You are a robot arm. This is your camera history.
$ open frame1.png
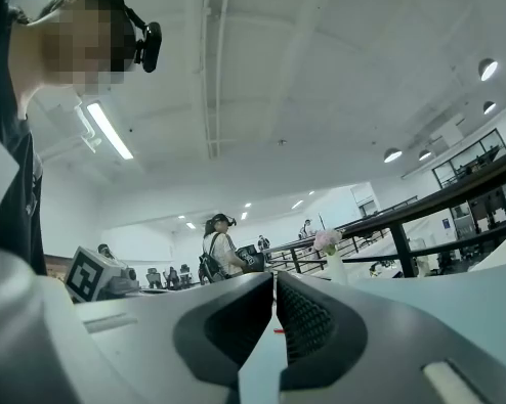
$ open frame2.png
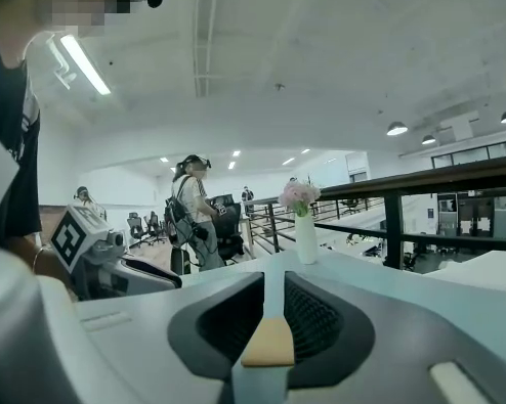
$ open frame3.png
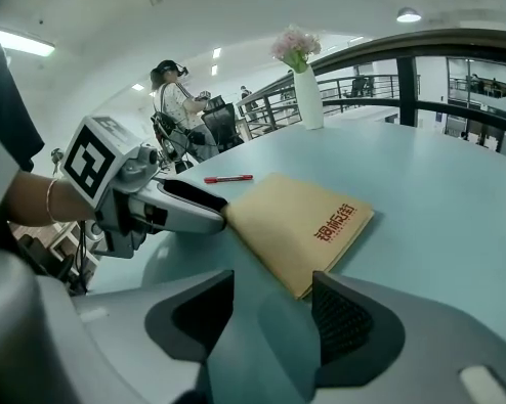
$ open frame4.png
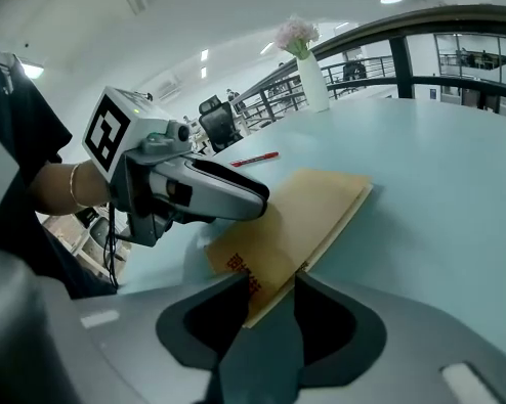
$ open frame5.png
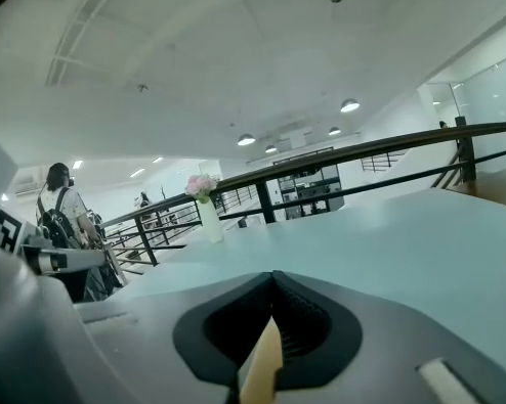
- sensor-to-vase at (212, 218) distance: 0.67 m
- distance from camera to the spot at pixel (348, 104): 3.05 m
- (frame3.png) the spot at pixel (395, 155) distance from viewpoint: 0.21 m
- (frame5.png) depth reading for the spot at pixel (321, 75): 3.17 m
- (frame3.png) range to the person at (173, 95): 0.99 m
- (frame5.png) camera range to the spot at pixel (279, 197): 8.43 m
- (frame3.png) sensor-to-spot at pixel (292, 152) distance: 0.36 m
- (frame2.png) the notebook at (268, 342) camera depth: 0.25 m
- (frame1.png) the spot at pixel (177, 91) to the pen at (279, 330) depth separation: 1.51 m
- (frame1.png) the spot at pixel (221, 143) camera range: 3.48 m
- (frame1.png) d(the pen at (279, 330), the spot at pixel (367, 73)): 3.94 m
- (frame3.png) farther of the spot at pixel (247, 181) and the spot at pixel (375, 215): the spot at pixel (247, 181)
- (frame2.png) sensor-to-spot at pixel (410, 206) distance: 4.72 m
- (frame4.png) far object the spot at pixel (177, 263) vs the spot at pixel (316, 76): the spot at pixel (316, 76)
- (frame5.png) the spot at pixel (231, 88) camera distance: 3.38 m
